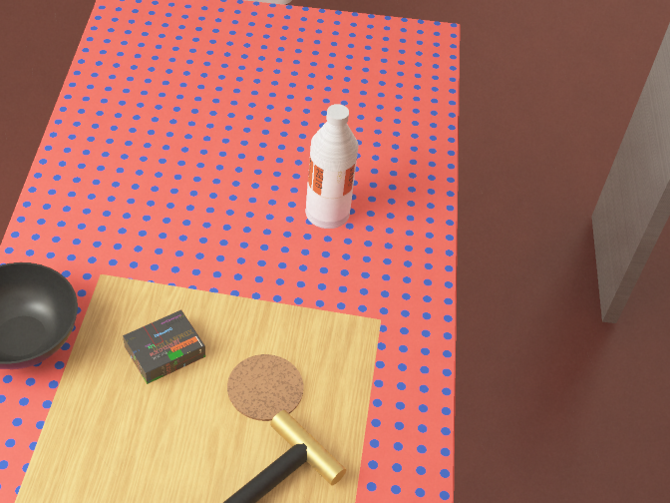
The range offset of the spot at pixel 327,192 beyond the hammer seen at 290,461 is 0.22 metres.
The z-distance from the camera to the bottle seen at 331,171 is 1.43 metres.
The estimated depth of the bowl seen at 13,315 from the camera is 1.37 metres.
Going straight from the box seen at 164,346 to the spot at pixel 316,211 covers 0.32 metres.
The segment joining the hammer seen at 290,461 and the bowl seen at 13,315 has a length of 0.44 metres.
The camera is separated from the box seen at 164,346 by 1.33 metres.
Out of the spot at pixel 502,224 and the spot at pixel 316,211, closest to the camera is the spot at pixel 316,211.
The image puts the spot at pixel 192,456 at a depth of 1.27 metres.
